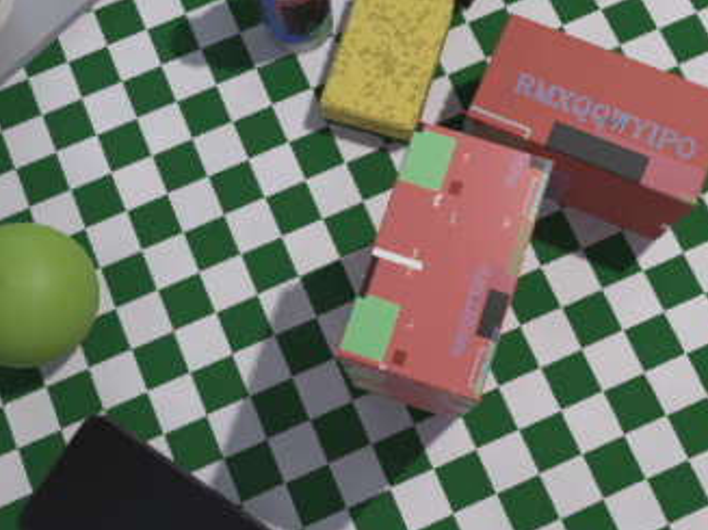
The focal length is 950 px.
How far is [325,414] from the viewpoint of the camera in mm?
532

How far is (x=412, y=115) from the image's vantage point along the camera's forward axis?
1.754 feet

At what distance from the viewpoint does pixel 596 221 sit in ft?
1.793

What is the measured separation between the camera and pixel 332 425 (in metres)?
0.531

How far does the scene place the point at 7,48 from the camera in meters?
0.578

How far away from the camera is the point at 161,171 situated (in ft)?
1.857

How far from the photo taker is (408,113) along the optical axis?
535 mm

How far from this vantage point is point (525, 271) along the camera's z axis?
1.781 feet

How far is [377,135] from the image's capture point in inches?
22.05
